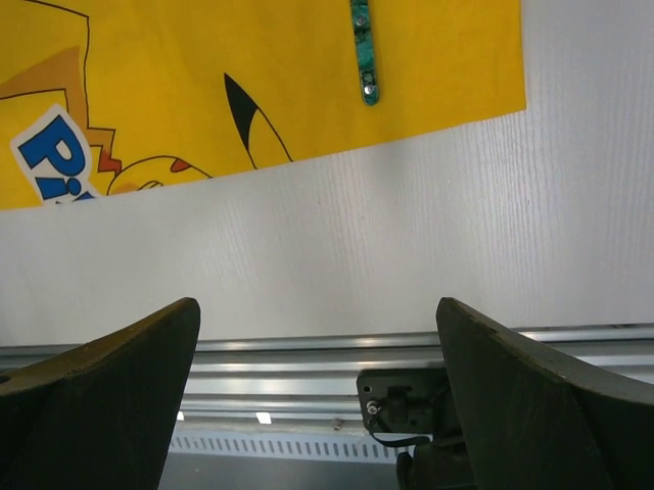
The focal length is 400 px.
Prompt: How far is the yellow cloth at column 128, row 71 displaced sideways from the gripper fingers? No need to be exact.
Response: 6 inches to the left or so.

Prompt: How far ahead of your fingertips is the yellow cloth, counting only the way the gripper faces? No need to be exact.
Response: Looks like 10 inches.

